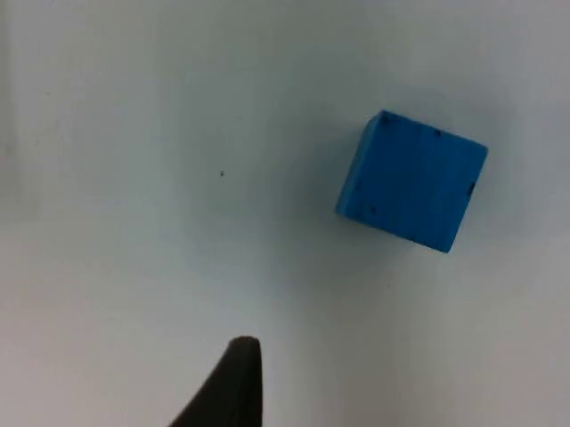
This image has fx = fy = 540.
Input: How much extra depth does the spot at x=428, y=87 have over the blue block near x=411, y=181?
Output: about 51 millimetres
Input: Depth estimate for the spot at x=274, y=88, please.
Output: about 286 millimetres
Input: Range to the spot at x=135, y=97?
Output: about 288 millimetres
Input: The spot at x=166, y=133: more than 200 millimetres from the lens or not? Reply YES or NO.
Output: YES
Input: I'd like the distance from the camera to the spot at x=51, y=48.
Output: about 288 millimetres
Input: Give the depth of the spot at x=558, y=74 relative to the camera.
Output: about 282 millimetres
